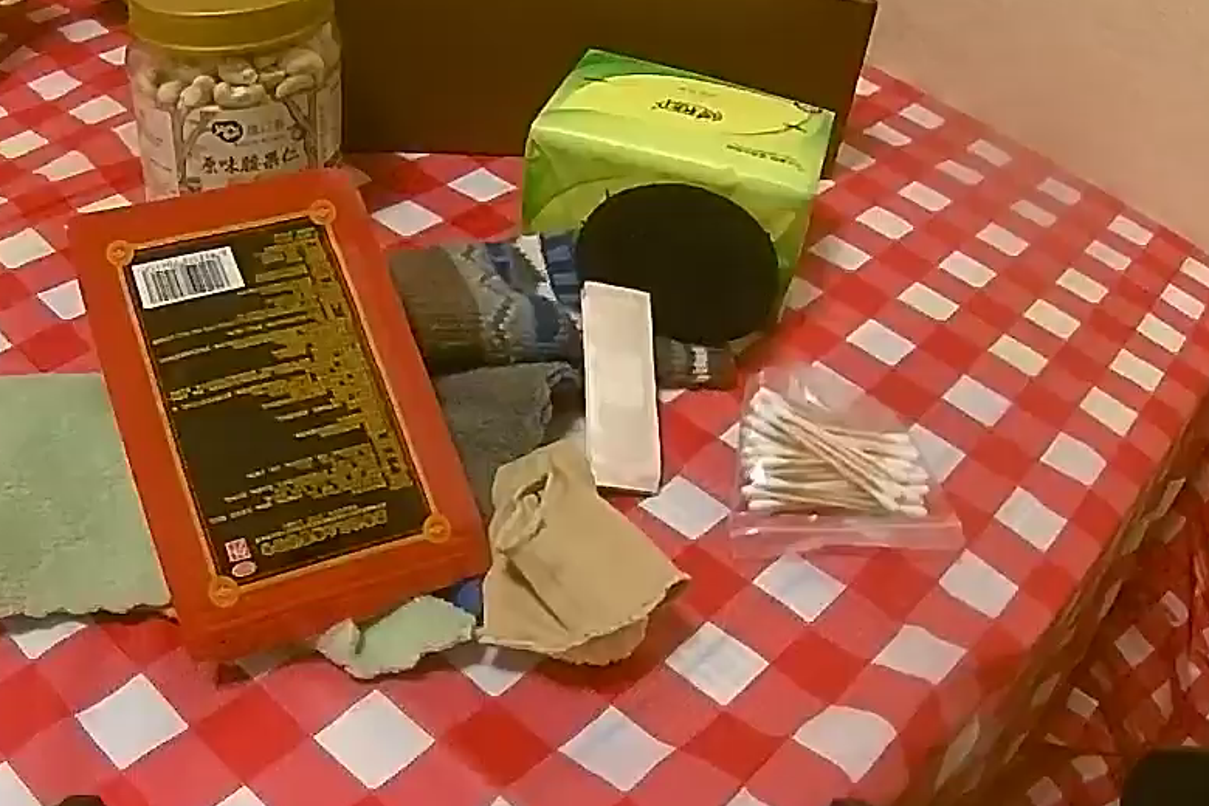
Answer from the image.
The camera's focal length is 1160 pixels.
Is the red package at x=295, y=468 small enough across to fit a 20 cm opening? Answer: Yes
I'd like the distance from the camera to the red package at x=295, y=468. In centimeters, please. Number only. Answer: 37.6
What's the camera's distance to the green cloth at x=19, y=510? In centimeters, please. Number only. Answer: 36.9
